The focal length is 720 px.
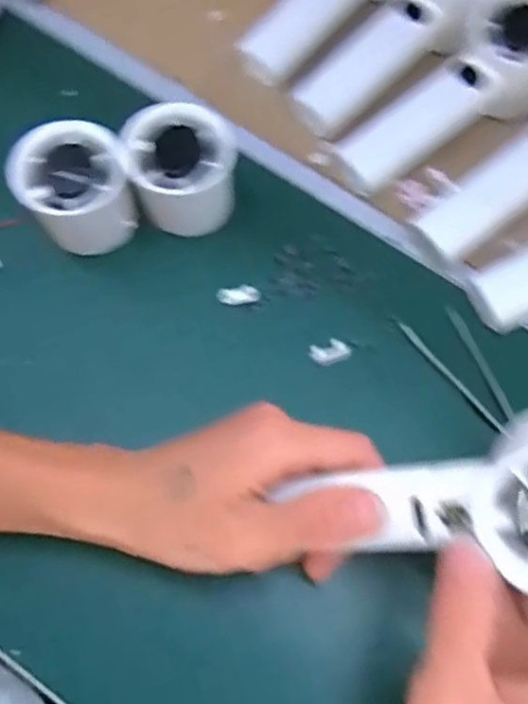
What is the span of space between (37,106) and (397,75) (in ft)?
0.738

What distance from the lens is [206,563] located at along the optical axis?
30.3 centimetres

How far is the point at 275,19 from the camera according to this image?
447 mm

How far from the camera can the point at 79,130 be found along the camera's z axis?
39.0 cm

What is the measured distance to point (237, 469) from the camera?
1.012ft

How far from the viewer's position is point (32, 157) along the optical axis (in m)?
0.392

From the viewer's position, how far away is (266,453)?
1.020 ft

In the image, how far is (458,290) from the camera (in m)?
0.402

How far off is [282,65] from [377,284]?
0.153 metres

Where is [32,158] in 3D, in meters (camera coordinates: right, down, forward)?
(-0.122, -0.104, 0.392)

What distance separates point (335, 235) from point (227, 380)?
0.107 metres

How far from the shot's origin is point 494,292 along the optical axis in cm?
39.3

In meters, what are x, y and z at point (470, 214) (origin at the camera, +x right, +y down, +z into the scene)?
(0.121, -0.079, 0.407)

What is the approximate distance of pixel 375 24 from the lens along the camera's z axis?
0.441 meters

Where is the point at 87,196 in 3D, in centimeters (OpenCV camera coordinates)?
(-9.2, -8.3, 38.6)

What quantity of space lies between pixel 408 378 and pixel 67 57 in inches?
11.54
